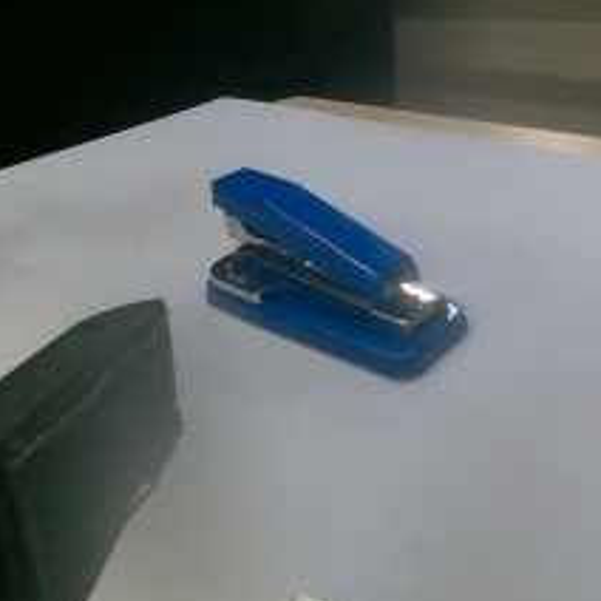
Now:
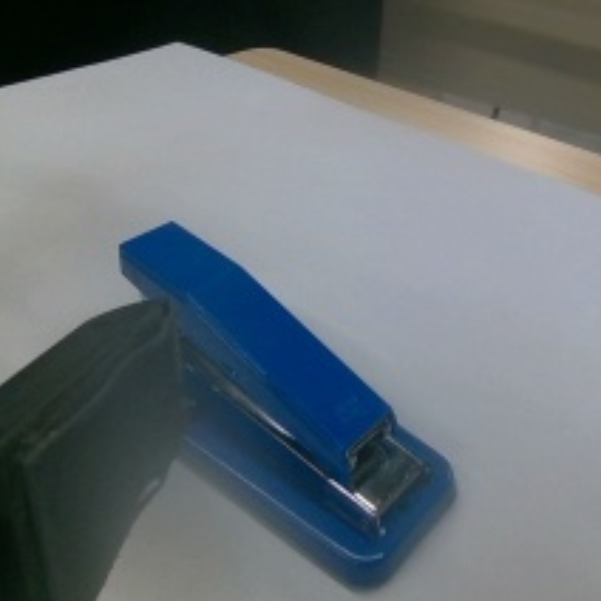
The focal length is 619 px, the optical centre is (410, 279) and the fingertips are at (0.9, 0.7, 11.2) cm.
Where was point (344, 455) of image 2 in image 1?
[380, 282]
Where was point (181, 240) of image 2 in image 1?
[254, 175]
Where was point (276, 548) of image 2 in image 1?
[336, 365]
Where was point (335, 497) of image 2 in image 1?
[376, 321]
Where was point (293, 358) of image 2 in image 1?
[340, 230]
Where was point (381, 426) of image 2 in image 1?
[406, 270]
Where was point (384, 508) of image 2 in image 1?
[414, 324]
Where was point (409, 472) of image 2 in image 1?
[433, 304]
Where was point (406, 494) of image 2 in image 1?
[431, 318]
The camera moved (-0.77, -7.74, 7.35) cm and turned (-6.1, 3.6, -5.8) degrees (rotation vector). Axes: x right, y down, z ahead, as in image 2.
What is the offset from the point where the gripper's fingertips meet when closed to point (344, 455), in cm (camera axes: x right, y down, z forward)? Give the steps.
Same point in image 1: (380, 282)
Lens distortion: small
Without the rotation = (380, 282) rotated by (6.1, -3.6, 5.8) degrees = (344, 211)
Shift in y = 211 − 455 = -244 px
Pixels from centre = 211 − 279 = -68 px
Depth = (focal length × move down − pixels from centre × move ahead) ÷ shift = (619 × (-7.74) − (-68) × 7.35) ÷ (-244) = (-4791.06 − (-499.8)) ÷ (-244) = -4291.26 ÷ (-244) = 17.6 cm
Right of the camera = (x − centre x) × depth ÷ focal length = (344 − 410) × 17.6 ÷ 619 = -1.9 cm
Down from the camera = (y − centre y) × depth ÷ focal length = (455 − 279) × 17.6 ÷ 619 = 5.0 cm
From the fingertips = (right, down, depth) − fingertips = (-1.9, 5.0, 17.6) − (0.9, 0.7, 11.2) = (-2.8, 4.3, 6.4) cm
Would closing now pinch that exact spot? no
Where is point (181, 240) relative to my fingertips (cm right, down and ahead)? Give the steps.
Same point in image 1: (254, 175)
Lens distortion: small
Without the rotation = (254, 175) rotated by (6.1, -3.6, 5.8) degrees = (223, 85)
Shift in y = 85 − 240 = -155 px
Pixels from centre = 85 − 279 = -194 px
Depth = (focal length × move down − pixels from centre × move ahead) ÷ shift = (619 × (-7.74) − (-194) × 7.35) ÷ (-155) = (-4791.06 − (-1425.9)) ÷ (-155) = -3365.16 ÷ (-155) = 21.7 cm
Right of the camera = (x − centre x) × depth ÷ focal length = (181 − 410) × 21.7 ÷ 619 = -8.0 cm
Down from the camera = (y − centre y) × depth ÷ focal length = (240 − 279) × 21.7 ÷ 619 = -1.4 cm
From the fingertips = (right, down, depth) − fingertips = (-8.0, -1.4, 21.7) − (0.9, 0.7, 11.2) = (-8.9, -2.1, 10.5) cm
Would closing now pinch that exact spot? no
